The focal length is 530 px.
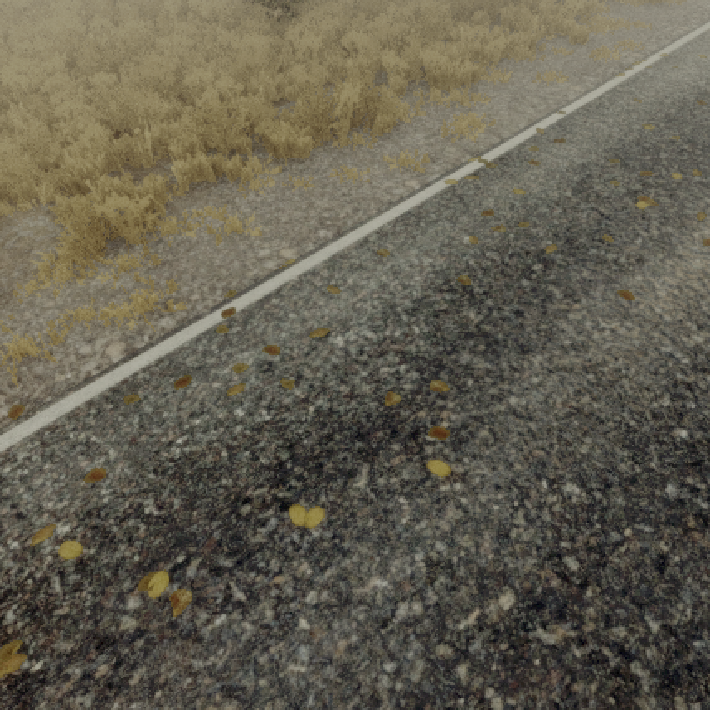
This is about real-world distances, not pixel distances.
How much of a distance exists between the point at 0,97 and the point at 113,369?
22.9 feet

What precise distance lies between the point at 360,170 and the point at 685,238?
3736mm

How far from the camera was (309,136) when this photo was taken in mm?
6744

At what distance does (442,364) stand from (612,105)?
5.77 meters

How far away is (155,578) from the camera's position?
10.4ft

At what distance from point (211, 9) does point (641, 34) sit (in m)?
8.44

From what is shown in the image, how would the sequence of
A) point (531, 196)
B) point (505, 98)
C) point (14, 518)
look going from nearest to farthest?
point (14, 518)
point (531, 196)
point (505, 98)

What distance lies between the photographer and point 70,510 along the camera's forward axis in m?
3.49

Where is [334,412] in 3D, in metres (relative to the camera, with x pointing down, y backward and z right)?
(0.42, -3.98, -0.16)

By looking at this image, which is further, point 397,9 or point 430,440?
point 397,9

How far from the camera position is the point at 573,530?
3.36m

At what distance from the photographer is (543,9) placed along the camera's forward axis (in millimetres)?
10404

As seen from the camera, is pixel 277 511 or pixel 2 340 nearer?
pixel 277 511

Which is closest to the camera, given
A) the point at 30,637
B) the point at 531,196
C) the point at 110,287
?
the point at 30,637

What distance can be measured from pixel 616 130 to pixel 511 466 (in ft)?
18.3

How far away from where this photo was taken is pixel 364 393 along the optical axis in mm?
4093

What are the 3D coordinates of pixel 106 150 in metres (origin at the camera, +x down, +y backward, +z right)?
(-2.69, -6.74, -3.26)

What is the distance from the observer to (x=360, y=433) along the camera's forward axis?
12.6 ft

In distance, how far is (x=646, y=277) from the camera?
494 centimetres

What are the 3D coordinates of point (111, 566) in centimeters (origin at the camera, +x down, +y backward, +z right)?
(128, -323, -148)

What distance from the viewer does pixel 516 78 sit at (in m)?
8.73

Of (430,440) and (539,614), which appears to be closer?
(539,614)

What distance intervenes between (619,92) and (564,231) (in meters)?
4.04
